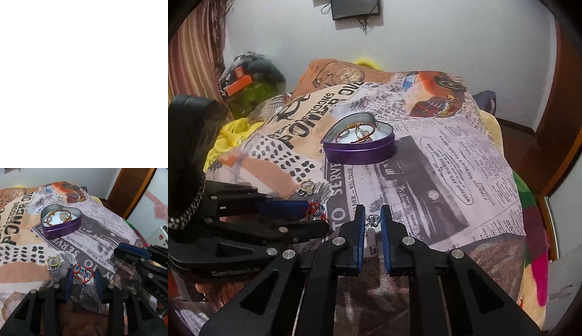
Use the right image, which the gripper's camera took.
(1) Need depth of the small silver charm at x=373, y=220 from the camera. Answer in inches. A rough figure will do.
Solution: 6 inches
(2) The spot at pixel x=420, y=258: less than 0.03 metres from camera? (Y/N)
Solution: N
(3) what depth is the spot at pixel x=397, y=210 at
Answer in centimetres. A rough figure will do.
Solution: 16 centimetres
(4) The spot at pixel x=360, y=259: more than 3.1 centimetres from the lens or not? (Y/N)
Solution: Y
